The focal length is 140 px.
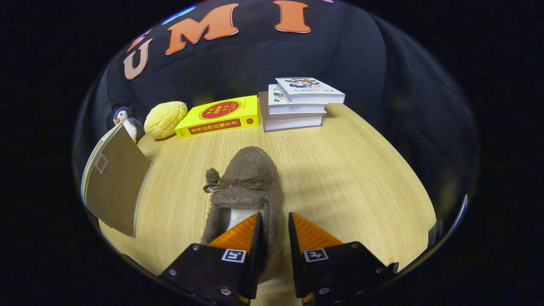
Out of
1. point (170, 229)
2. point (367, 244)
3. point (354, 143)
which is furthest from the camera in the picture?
point (354, 143)

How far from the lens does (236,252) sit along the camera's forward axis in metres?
0.07

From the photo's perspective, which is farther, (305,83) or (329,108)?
(329,108)

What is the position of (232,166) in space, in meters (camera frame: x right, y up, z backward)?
(-0.060, -0.013, -0.185)

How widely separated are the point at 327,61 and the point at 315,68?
0.08 meters

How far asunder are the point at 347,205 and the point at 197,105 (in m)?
0.72

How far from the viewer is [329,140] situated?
30.7 centimetres

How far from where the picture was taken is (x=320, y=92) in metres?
0.30

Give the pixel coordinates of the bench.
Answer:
[357, 183]

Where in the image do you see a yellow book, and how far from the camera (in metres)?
(218, 115), 0.356 metres

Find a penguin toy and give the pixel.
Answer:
[127, 121]

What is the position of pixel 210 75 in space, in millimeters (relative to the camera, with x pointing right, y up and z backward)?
(-285, 414, -455)

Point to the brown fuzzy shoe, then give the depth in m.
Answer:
(247,183), 0.155 m

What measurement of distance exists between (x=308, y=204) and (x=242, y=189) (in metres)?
0.11

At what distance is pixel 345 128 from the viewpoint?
0.34 m

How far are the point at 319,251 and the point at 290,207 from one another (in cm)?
13.2

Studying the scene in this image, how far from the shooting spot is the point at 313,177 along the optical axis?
0.23 m

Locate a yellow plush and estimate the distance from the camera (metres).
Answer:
[165, 120], 0.310 metres

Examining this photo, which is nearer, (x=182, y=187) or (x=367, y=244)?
(x=367, y=244)

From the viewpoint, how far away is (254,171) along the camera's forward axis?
17.3 centimetres

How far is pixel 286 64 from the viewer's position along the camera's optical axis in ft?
1.53

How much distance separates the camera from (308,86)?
1.116ft
